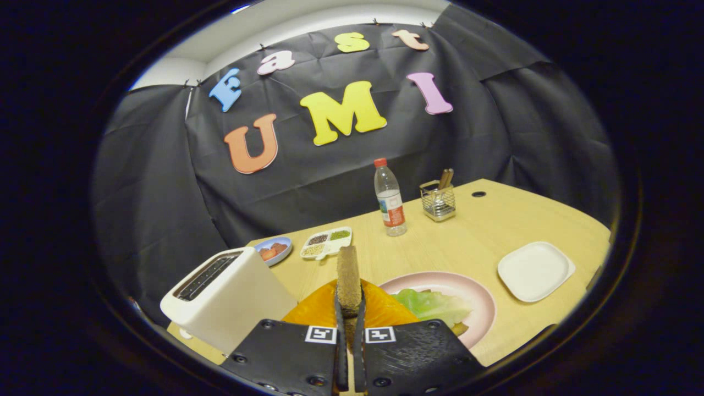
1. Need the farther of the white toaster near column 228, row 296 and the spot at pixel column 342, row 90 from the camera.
The spot at pixel column 342, row 90
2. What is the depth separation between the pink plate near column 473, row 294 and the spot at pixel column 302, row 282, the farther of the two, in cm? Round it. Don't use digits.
Eighteen centimetres
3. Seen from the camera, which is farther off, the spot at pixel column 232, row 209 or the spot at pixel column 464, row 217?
The spot at pixel column 232, row 209
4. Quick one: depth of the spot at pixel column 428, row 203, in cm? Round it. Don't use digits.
Fifty-one centimetres
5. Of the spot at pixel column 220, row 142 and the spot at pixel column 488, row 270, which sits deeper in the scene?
The spot at pixel column 220, row 142
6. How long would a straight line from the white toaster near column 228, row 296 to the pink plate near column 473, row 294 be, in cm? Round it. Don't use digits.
Thirty-two centimetres
